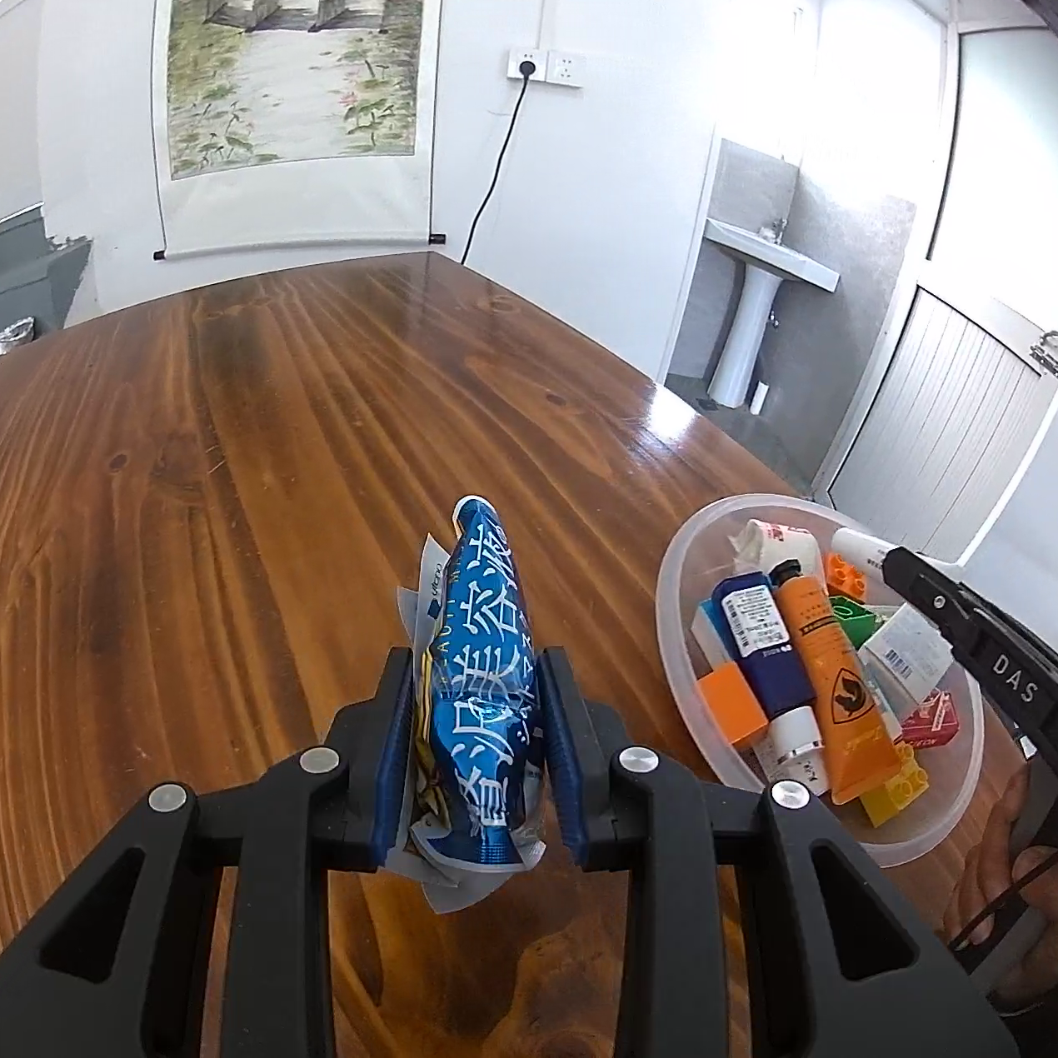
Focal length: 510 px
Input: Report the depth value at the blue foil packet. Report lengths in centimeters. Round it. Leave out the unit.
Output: 9
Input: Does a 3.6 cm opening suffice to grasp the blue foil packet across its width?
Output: Yes
